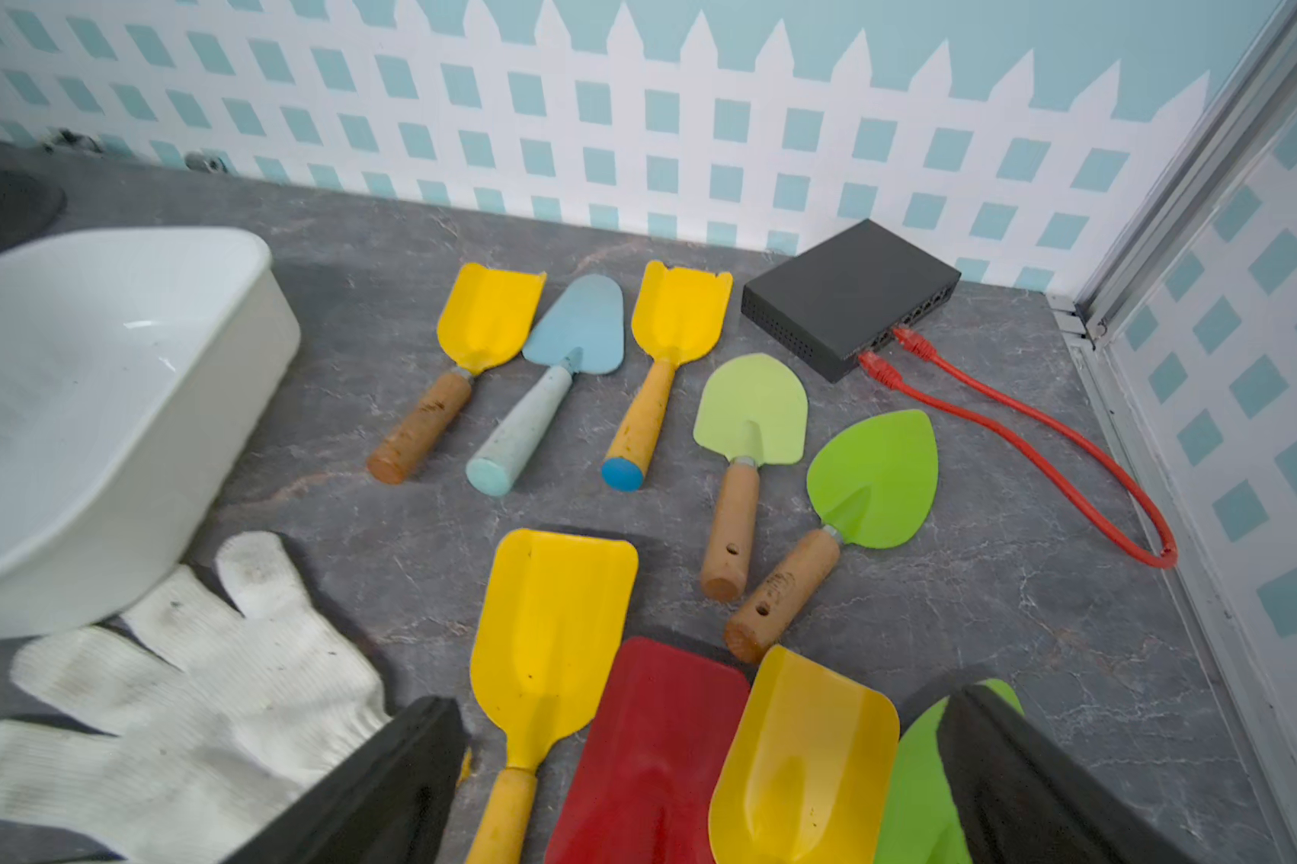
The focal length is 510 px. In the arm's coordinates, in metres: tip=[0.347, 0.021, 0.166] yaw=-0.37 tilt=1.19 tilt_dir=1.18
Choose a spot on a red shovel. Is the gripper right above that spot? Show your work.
Red shovel: pixel (654, 760)
Going straight down, the gripper lands at: (680, 841)
Offset right in the image: about -0.011 m
Offset up in the image: about 0.027 m
Image right, in the arm's axes = (cos(yaw), sin(yaw)) = (cos(-0.37), sin(-0.37)) = (0.932, -0.362)
Image up, in the arm's axes = (-sin(yaw), cos(yaw)) = (0.362, 0.932)
Move = offset right * image right + offset up * image up = -0.011 * (0.932, -0.362) + 0.027 * (0.362, 0.932) = (0.000, 0.029) m
Goal = tip + move = (0.347, 0.021) + (0.000, 0.029) = (0.347, 0.050) m
Length of the move = sqrt(0.000^2 + 0.029^2) = 0.029 m
Lined up (within 0.02 m)? 0.029 >= 0.02, so no
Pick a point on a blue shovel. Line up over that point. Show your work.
Blue shovel: pixel (573, 329)
Going straight down, the gripper lands at: (680, 841)
Offset right in the image: about -0.092 m
Offset up in the image: about 0.292 m
Image right, in the arm's axes = (cos(yaw), sin(yaw)) = (cos(-0.37), sin(-0.37)) = (0.932, -0.362)
Image up, in the arm's axes = (-sin(yaw), cos(yaw)) = (0.362, 0.932)
Move = offset right * image right + offset up * image up = -0.092 * (0.932, -0.362) + 0.292 * (0.362, 0.932) = (0.020, 0.305) m
Goal = tip + move = (0.347, 0.021) + (0.020, 0.305) = (0.367, 0.326) m
Length of the move = sqrt(0.020^2 + 0.305^2) = 0.306 m
Lined up before moving (within 0.02 m)? 0.306 >= 0.02, so no
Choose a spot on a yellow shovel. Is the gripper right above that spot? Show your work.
Yellow shovel: pixel (804, 777)
Going straight down, the gripper lands at: (680, 841)
Offset right in the image: about 0.052 m
Offset up in the image: about 0.020 m
Image right, in the arm's axes = (cos(yaw), sin(yaw)) = (cos(-0.37), sin(-0.37)) = (0.932, -0.362)
Image up, in the arm's axes = (-sin(yaw), cos(yaw)) = (0.362, 0.932)
Move = offset right * image right + offset up * image up = 0.052 * (0.932, -0.362) + 0.020 * (0.362, 0.932) = (0.056, 0.000) m
Goal = tip + move = (0.347, 0.021) + (0.056, 0.000) = (0.403, 0.021) m
Length of the move = sqrt(0.056^2 + 0.000^2) = 0.056 m
Lined up (within 0.02 m)? 0.056 >= 0.02, so no
